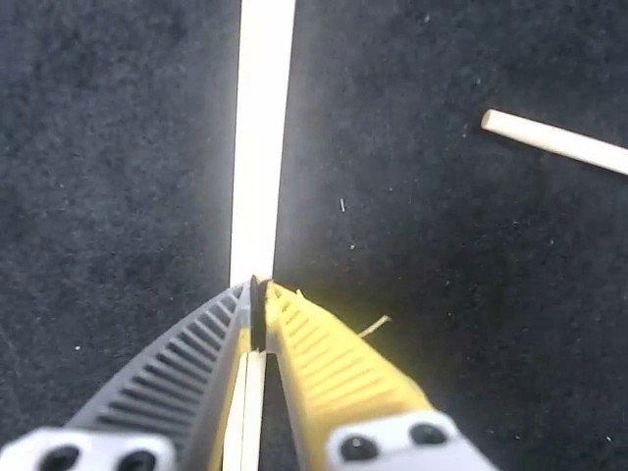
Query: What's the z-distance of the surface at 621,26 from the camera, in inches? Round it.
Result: 4in
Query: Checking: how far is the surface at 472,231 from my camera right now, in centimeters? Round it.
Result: 13cm
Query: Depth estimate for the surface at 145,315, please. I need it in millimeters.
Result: 133mm
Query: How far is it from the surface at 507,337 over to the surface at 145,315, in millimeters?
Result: 110mm
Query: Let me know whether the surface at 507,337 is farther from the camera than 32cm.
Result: no
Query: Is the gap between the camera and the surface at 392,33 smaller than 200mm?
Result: yes
